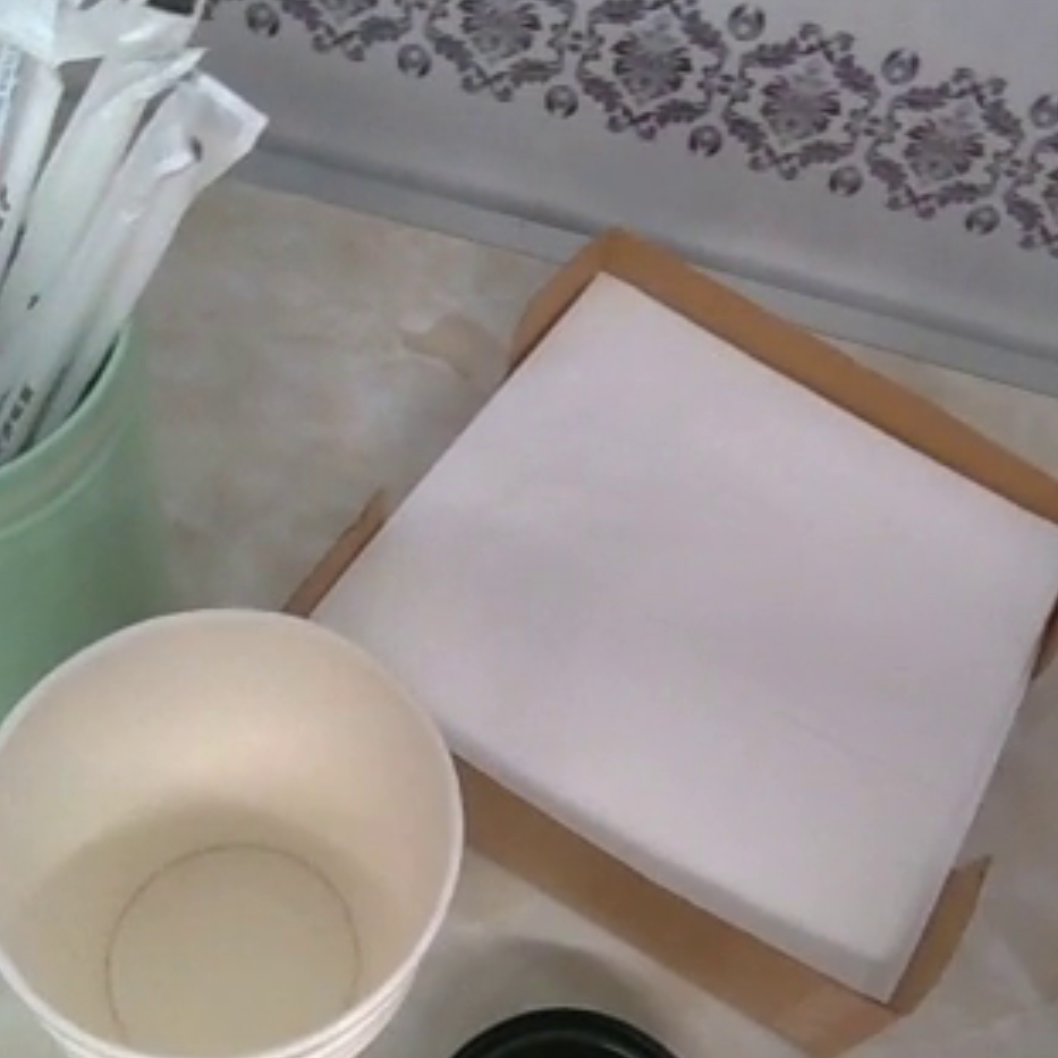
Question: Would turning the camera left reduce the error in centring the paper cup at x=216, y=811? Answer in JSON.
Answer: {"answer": "yes"}

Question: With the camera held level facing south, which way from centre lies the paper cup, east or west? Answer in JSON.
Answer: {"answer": "east"}

